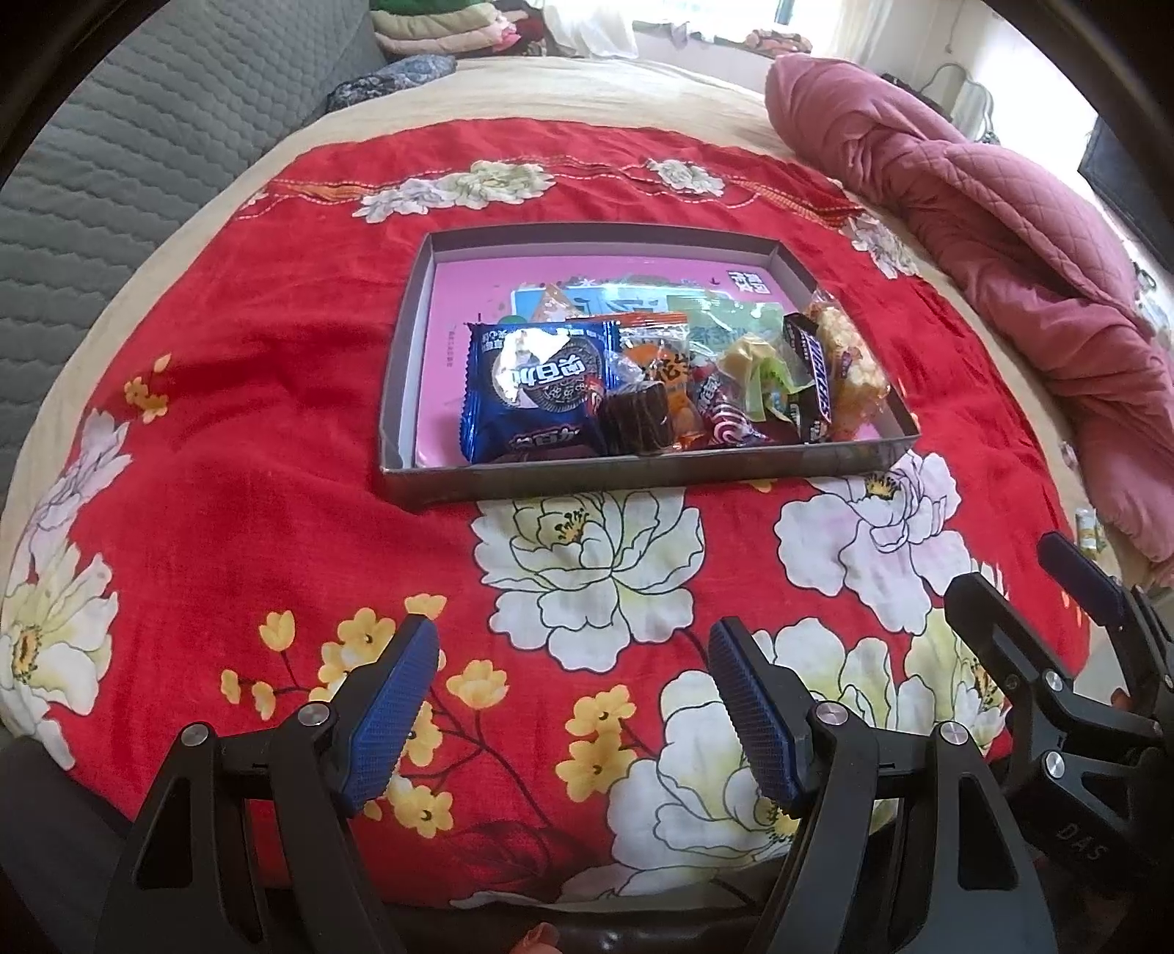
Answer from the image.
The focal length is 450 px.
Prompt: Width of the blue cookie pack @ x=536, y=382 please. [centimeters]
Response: About 6.2 centimeters

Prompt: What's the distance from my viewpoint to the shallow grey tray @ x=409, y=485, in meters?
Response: About 0.188 meters

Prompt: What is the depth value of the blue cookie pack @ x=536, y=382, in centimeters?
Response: About 18.3 centimeters

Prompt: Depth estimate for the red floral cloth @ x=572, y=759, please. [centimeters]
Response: About 15.3 centimeters

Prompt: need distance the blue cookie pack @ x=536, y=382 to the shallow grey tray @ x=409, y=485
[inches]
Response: About 2.8 inches

